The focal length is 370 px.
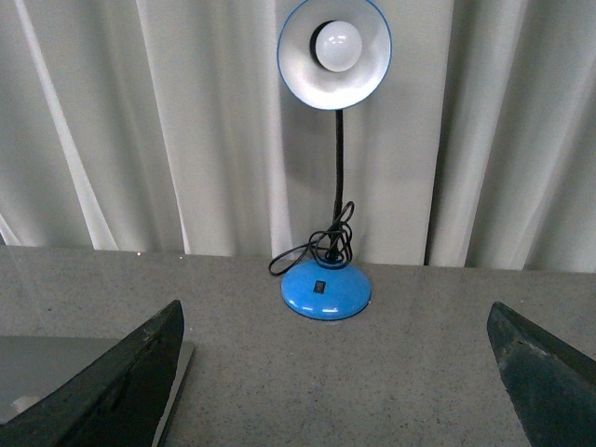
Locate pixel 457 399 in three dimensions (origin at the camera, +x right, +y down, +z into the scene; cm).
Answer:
(17.8, 19.1, 41.1)

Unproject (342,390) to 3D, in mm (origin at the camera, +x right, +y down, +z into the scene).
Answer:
(50, 185, 421)

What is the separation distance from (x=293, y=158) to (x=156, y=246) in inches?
12.91

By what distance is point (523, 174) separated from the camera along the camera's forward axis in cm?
55.1

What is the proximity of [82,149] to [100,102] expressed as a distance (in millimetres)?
76

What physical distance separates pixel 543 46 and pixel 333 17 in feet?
0.986

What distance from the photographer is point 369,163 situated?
55.6 cm

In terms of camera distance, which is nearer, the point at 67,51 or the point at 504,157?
the point at 67,51

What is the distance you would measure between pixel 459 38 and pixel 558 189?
0.919 ft

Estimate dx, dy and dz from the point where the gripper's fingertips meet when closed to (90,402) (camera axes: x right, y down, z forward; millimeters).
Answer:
(-44, 8, -37)

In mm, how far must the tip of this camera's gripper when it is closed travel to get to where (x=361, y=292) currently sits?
460

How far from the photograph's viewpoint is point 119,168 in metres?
0.600

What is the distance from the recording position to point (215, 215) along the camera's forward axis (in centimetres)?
62.4

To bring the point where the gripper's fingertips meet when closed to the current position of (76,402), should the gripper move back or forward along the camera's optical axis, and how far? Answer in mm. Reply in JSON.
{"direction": "back", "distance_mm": 37}

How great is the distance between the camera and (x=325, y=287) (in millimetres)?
540

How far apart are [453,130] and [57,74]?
0.559 m

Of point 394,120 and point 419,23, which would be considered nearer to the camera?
point 419,23

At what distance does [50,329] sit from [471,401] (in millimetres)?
542

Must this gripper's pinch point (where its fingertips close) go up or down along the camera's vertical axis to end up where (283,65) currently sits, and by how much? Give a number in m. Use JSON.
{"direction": "up", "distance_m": 0.189}

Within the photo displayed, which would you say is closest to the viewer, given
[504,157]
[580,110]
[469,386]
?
[469,386]

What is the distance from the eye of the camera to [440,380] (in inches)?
17.05

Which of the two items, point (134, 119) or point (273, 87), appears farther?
point (134, 119)

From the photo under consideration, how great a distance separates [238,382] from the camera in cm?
43.1

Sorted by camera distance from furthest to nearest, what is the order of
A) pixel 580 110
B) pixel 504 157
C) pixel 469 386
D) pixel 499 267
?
1. pixel 499 267
2. pixel 504 157
3. pixel 580 110
4. pixel 469 386

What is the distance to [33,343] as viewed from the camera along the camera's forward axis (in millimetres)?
467

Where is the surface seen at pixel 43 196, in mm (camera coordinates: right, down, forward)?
(-460, -57, 662)

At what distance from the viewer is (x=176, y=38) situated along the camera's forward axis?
47.9 centimetres
